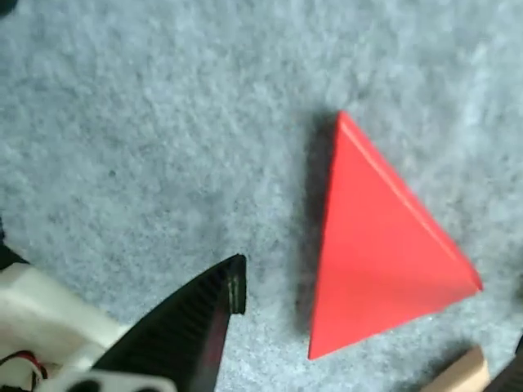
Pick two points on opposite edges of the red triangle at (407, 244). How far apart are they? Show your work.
Real size: about 3.9 cm
Endpoints: (324, 235), (459, 251)
Apparent size = sqrt((459 - 324)^2 + (251 - 235)^2) = 136 px
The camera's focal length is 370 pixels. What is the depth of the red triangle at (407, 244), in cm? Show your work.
Distance from the camera = focal length * real size / apparent size = 370 * 3.9 / 136 = 10.6 cm
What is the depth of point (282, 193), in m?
0.112
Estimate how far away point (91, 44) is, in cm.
9.8
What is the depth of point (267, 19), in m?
0.087
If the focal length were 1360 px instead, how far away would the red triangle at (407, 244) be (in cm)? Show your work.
Distance from the camera = focal length * real size / apparent size = 1360 * 3.9 / 136 = 39.0 cm
